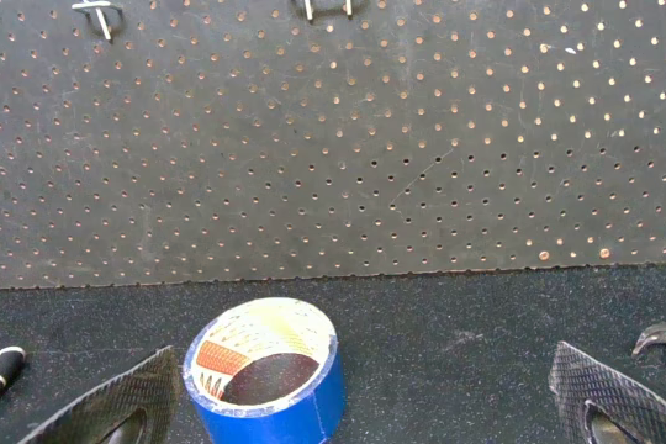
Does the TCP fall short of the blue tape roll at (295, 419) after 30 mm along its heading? yep
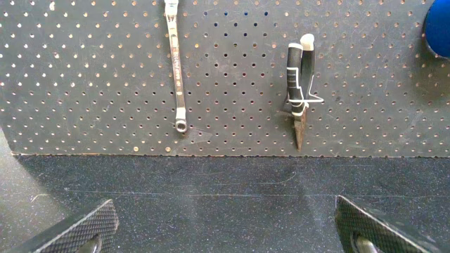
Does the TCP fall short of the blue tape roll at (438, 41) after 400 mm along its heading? nope
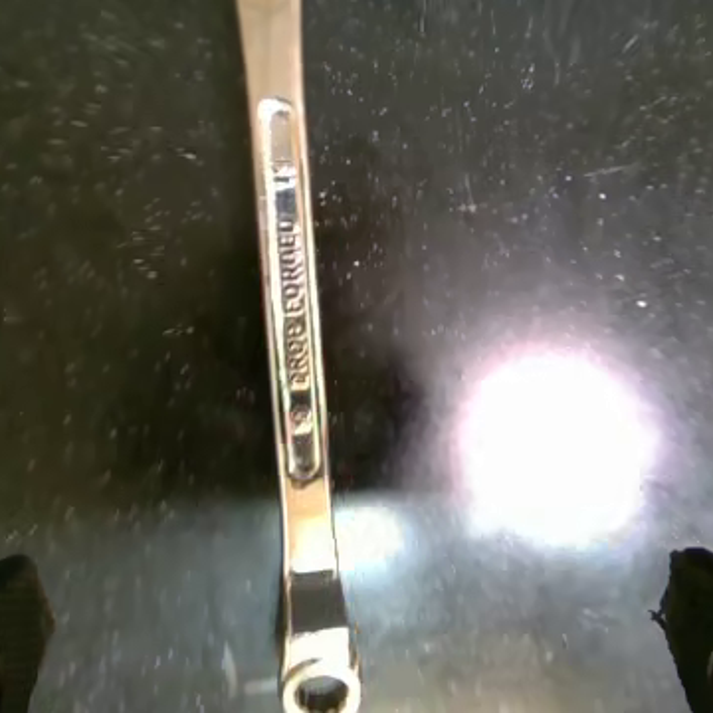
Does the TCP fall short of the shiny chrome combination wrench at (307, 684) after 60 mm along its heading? nope
